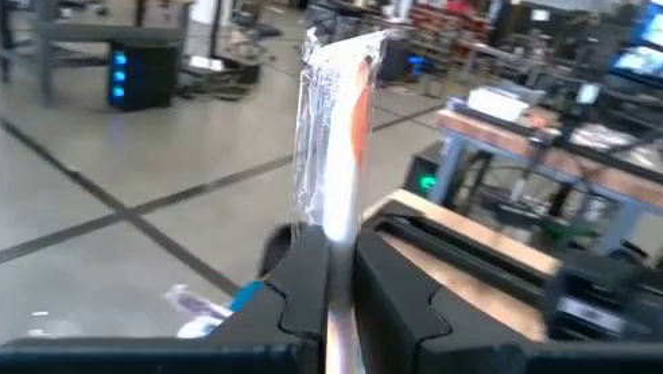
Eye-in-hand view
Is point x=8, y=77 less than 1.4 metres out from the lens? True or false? false
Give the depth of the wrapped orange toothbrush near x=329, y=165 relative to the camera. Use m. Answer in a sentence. The wrapped orange toothbrush near x=329, y=165 has a depth from the camera of 0.101 metres.
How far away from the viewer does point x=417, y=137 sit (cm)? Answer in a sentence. Measured from the camera, point x=417, y=137 is 421.3 centimetres away.
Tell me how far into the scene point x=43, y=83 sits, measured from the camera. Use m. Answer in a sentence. Point x=43, y=83 sits 3.005 metres from the camera.
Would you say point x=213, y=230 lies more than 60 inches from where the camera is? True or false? true
